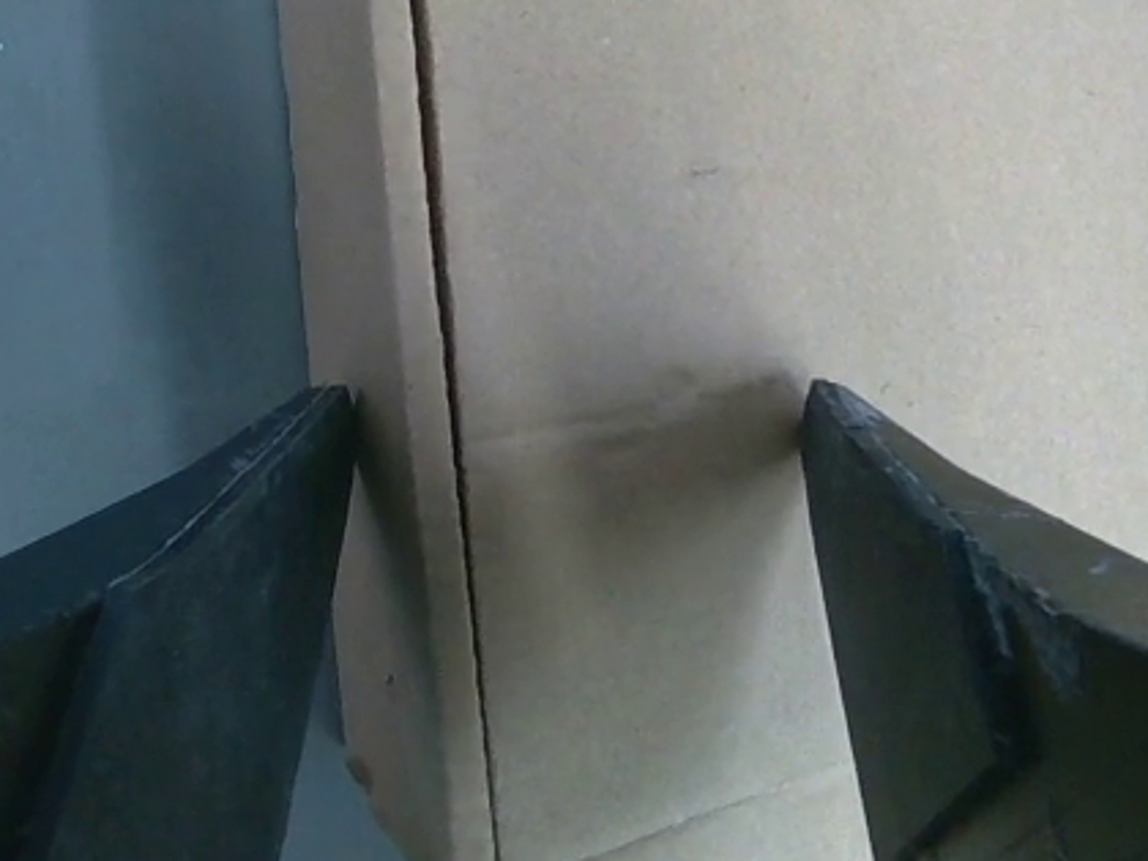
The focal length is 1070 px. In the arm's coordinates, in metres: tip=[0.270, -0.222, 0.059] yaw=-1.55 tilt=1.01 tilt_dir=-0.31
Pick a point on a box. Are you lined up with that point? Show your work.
Box: pixel (895, 6)
Spot straight below the gripper: (572, 412)
Error right in the picture ≈ 0.043 m
Error up in the picture ≈ 0.058 m
Picture right, in the arm's axes = (cos(yaw), sin(yaw)) = (cos(-1.55), sin(-1.55)) = (0.021, -1.000)
Picture up, in the arm's axes = (-sin(yaw), cos(yaw)) = (1.000, 0.021)
Move = error right × picture right + error up × picture up = 0.043 × (0.021, -1.000) + 0.058 × (1.000, 0.021) = (0.059, -0.042) m
Target = tip + move = (0.270, -0.222) + (0.059, -0.042) = (0.329, -0.264) m
Distance to move = √(0.059² + (-0.042)²) = 0.072 m
Lined up (within 0.02 m)? 0.072 ≥ 0.02, so no
